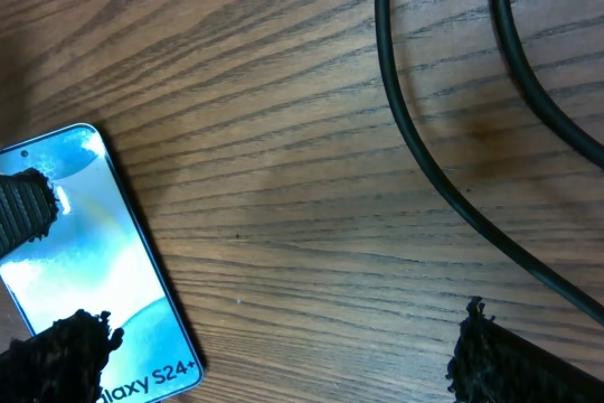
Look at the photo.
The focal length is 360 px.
[request] Advance the TCP 1 inch along its approach direction: would it remain short of the phone? Format: JSON
[reply] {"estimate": true}
[request] Compared with the jaws, is the phone on the left or the right? Format: JSON
[reply] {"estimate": "left"}
